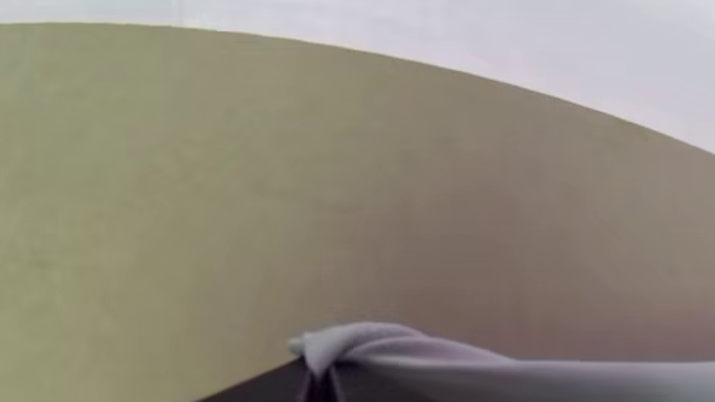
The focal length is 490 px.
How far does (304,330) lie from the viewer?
0.20 meters

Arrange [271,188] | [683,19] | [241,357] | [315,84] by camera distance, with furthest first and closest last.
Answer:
[683,19] > [315,84] > [271,188] > [241,357]

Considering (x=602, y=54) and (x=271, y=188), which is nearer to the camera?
(x=271, y=188)

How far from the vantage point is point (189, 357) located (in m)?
0.17

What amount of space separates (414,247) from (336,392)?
0.17 metres

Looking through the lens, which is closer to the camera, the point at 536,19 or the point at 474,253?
the point at 474,253

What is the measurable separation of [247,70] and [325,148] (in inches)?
3.04

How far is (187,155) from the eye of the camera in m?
0.24

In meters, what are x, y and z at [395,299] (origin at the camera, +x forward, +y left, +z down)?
(0.216, -0.017, 0.044)

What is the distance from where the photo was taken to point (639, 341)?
240 millimetres

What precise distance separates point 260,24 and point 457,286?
9.17 inches

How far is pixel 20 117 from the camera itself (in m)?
0.23

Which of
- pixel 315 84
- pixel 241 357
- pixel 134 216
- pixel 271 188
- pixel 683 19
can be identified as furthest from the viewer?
pixel 683 19

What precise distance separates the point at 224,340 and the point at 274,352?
0.02m

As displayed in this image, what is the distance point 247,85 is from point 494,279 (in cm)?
17.7

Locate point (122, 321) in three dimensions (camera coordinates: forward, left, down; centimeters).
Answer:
(17.6, 9.3, 4.7)

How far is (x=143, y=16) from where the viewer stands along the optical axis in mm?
316

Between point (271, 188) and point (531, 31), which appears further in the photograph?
point (531, 31)

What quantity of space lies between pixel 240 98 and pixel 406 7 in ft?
0.49

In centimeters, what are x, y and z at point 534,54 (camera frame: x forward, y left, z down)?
(37.7, -14.7, -12.3)

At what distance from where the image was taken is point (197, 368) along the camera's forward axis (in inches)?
6.83

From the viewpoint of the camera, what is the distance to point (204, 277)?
0.652 feet

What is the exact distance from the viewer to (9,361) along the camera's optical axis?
0.15 metres
